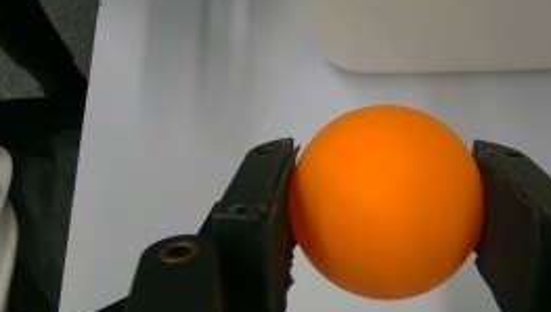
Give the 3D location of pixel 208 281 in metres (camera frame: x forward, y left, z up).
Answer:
(0.063, 0.009, -0.017)

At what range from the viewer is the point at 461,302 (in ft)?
0.797

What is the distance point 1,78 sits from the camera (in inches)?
42.91

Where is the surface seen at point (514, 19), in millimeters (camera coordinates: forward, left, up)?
(204, -115, 66)

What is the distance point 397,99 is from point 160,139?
0.150 metres

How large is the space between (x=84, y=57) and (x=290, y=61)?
0.879 metres

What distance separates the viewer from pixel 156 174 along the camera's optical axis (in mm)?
288

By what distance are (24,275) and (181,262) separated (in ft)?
1.272

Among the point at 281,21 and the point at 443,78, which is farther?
the point at 281,21

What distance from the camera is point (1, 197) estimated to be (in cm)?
40.9

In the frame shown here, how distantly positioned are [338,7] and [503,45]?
9.8 cm

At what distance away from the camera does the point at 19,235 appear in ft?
1.334

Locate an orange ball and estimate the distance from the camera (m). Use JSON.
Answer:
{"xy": [386, 202], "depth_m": 0.074}

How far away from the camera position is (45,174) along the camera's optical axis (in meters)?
0.446

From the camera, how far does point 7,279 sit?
385 mm

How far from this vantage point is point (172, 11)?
316 mm

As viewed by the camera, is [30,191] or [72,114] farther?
[72,114]

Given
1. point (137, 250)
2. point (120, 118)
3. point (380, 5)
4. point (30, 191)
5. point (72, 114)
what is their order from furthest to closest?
point (72, 114) → point (30, 191) → point (120, 118) → point (137, 250) → point (380, 5)
